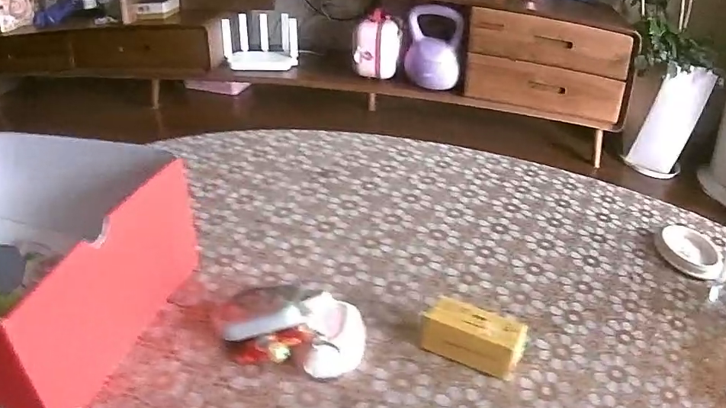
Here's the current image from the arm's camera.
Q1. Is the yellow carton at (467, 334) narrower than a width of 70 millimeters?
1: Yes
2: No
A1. 1: Yes

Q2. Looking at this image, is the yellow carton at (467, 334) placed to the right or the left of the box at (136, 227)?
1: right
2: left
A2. 1: right

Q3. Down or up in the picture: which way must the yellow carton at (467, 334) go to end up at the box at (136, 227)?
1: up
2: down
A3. 1: up

